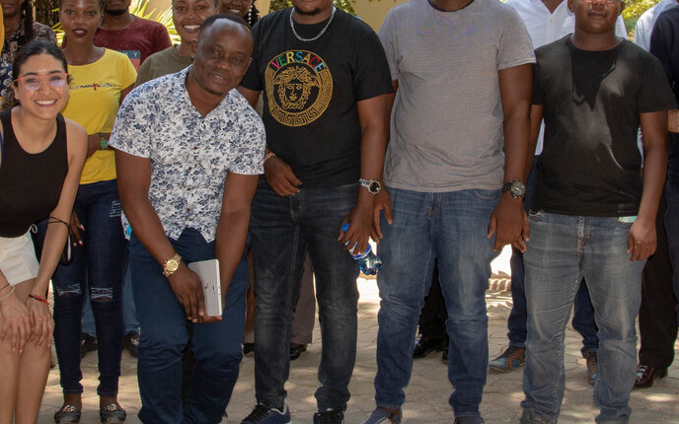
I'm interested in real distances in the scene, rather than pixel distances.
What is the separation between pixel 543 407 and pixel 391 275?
794 millimetres

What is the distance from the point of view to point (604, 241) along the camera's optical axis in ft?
14.4

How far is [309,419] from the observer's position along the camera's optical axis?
201 inches

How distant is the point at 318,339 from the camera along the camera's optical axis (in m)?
6.89

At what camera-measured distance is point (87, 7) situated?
5223 mm

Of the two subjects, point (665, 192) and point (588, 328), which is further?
point (588, 328)

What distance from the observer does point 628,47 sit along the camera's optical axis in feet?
14.4

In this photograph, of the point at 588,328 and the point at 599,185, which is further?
the point at 588,328

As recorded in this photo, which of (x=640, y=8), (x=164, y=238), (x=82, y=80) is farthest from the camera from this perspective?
(x=640, y=8)

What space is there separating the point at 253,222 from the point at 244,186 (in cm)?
37

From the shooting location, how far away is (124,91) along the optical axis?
5.34 meters

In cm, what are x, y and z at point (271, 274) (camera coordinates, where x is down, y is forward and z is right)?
(25, 466, -27)

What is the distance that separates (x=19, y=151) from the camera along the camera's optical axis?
13.8ft

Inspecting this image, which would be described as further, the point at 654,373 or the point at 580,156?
the point at 654,373

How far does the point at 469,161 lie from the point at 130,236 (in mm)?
1328

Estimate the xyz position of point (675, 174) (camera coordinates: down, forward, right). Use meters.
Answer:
(-0.15, 4.50, 1.31)

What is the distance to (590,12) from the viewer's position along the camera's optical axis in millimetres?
4295

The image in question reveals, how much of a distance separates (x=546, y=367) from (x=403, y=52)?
1354mm

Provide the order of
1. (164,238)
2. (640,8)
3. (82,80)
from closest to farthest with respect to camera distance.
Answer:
(164,238)
(82,80)
(640,8)

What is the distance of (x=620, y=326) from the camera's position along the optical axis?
4.46 meters

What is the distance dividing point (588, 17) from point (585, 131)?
43 cm

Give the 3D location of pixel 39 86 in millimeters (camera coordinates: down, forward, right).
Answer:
(-456, 4179, -1079)

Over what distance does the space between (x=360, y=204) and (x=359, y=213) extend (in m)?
0.03
